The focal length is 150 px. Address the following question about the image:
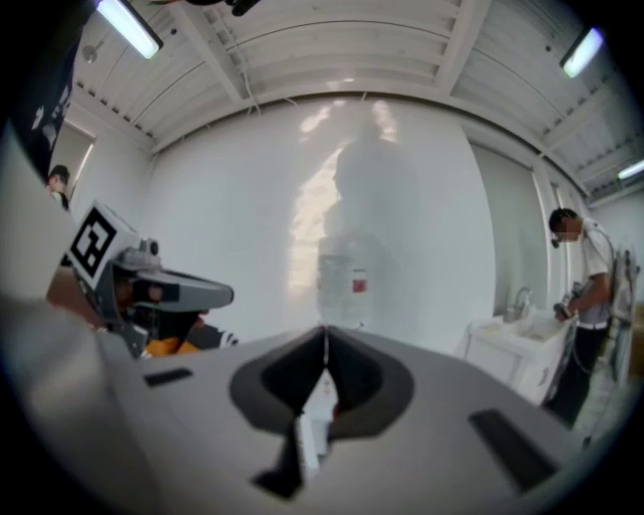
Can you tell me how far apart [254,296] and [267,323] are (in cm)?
20.0

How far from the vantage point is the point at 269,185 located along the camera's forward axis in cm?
102.6

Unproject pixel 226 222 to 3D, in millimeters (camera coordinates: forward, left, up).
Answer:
(1039, 758, 236)

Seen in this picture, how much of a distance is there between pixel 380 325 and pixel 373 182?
2.961ft

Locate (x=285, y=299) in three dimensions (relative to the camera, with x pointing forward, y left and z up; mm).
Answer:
(912, 251, -288)

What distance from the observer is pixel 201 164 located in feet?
3.899

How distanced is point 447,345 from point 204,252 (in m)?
1.891

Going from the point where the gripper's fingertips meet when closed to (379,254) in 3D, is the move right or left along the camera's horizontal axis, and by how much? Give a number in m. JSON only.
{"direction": "right", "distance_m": 0.330}

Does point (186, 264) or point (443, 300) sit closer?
point (443, 300)

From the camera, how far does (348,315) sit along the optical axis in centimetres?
62.7

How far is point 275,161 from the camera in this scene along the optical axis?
3.443 ft

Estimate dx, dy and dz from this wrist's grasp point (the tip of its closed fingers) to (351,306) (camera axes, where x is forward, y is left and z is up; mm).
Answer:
(517, -119, -173)

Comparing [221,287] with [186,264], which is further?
[186,264]

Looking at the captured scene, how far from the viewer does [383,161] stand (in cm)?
93.9

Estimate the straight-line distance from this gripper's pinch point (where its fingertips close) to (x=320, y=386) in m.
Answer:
0.735

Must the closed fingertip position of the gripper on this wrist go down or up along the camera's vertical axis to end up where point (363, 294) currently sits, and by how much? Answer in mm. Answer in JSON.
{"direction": "down", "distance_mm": 129}

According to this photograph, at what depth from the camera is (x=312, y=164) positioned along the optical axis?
39.48 inches

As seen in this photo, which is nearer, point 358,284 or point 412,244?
point 358,284

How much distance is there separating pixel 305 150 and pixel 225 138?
3.253 feet

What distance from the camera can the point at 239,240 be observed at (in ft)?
3.290

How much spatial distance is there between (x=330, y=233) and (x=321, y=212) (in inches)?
6.01

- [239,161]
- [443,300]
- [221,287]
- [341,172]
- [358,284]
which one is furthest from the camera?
[239,161]

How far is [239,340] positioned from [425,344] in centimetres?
124.4

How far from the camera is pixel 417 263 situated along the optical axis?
83.5cm

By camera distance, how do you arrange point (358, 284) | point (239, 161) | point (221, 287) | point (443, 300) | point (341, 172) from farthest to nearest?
point (239, 161) > point (341, 172) > point (443, 300) > point (358, 284) > point (221, 287)

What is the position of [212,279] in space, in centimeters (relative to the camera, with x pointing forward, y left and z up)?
(99.9, 86.1, -19.7)

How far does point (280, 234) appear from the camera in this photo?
96.6 centimetres
